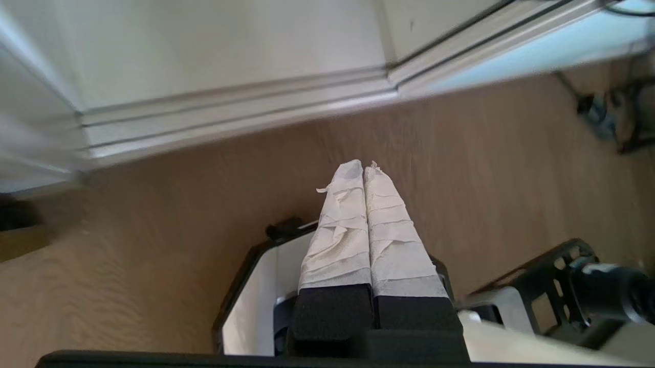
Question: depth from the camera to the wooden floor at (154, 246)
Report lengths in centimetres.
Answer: 79.9 centimetres

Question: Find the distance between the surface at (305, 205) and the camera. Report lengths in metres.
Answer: 0.994 metres

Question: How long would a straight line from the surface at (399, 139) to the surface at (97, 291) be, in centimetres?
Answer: 98.7 centimetres

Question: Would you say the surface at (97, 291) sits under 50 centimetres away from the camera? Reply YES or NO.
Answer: NO

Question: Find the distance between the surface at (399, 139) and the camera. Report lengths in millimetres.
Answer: 1204 millimetres

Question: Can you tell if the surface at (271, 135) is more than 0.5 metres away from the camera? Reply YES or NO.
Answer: YES

